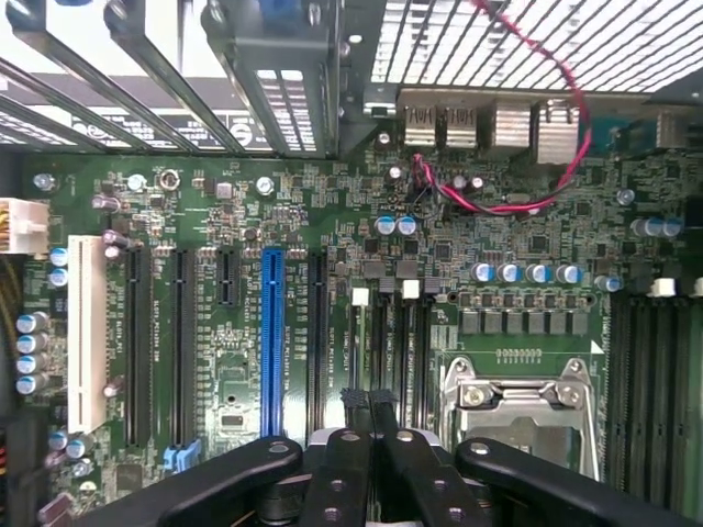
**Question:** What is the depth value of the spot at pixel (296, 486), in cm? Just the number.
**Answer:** 9.4

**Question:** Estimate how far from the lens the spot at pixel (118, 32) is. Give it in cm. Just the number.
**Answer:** 9.1

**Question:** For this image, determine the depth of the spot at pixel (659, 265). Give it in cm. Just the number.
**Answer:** 20.6

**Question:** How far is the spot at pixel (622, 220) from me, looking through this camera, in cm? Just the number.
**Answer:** 20.6

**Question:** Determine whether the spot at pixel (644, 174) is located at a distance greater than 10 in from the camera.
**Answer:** no

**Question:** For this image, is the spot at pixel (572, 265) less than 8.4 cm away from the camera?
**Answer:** no

